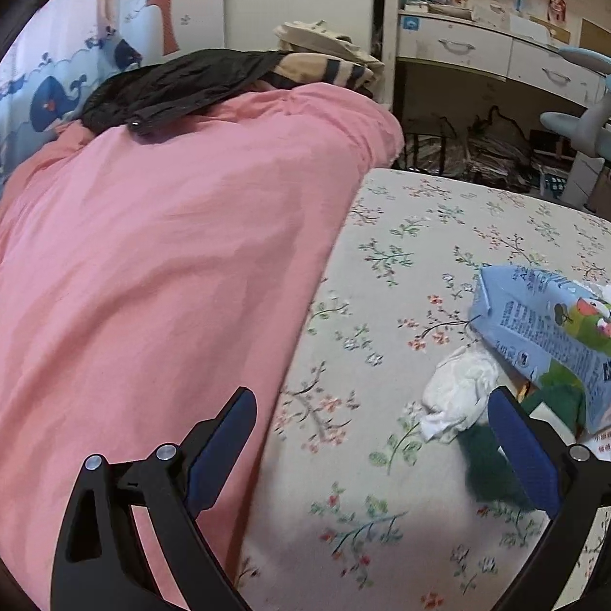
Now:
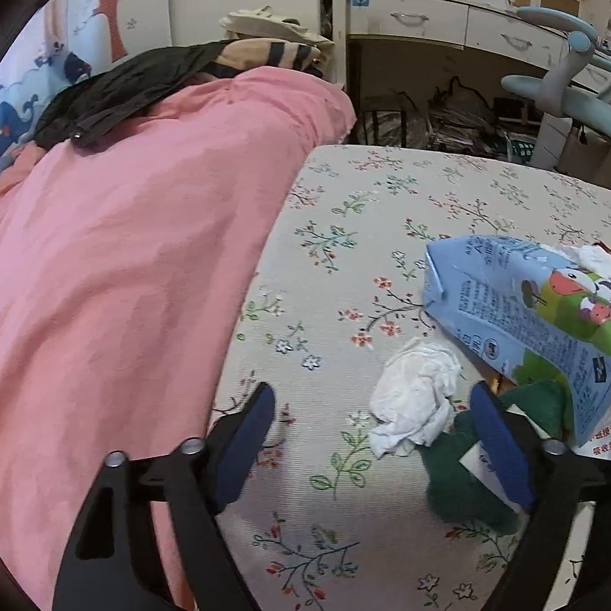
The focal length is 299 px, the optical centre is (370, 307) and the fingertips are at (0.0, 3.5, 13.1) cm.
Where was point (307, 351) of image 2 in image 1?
[371, 350]
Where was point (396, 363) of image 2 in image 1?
[446, 365]
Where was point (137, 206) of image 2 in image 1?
[215, 201]
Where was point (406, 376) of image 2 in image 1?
[455, 376]
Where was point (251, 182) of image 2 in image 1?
[317, 195]
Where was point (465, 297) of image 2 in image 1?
[507, 314]
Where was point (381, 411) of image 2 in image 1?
[434, 401]
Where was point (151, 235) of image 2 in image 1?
[229, 230]
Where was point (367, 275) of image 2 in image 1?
[422, 291]
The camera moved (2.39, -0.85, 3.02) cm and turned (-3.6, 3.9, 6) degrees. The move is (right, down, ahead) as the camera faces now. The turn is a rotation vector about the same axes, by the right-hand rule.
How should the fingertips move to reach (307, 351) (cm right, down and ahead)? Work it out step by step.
In image 1: (371, 350)
Lens distortion: small
With the camera's turn undone = (371, 350) rotated by (3.6, -3.9, -6) degrees = (354, 332)
Parallax in x = 354 - 307 = 47 px
Pixels from centre = 354 - 370 = -16 px
Depth = (focal length * move right - pixels from centre * move ahead) / parallax = (299 * 2.39 - (-16) * 3.02) / 47 = (714.61 - (-48.32)) / 47 = 762.93 / 47 = 16.2 cm
Right of the camera = (x - centre x) * depth / focal length = (307 - 370) * 16.2 / 299 = -3.4 cm
Down from the camera = (y - centre y) * depth / focal length = (351 - 307) * 16.2 / 299 = 2.4 cm
From the fingertips = (right, down, depth) - fingertips = (-3.4, 2.4, 16.2) - (0.0, 3.5, 13.1) = (-3.4, -1.1, 3.1) cm
Between the fingers? no
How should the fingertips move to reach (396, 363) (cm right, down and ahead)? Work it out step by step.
In image 1: (446, 365)
Lens distortion: too large to triangulate
Estimated depth ≈ 14.7 cm
Right of the camera = (x - centre x) * depth / focal length = (396 - 370) * 14.7 / 299 = 1.3 cm
Down from the camera = (y - centre y) * depth / focal length = (363 - 307) * 14.7 / 299 = 2.8 cm
From the fingertips = (right, down, depth) - fingertips = (1.3, 2.8, 14.7) - (0.0, 3.5, 13.1) = (1.3, -0.7, 1.6) cm
Between the fingers? no
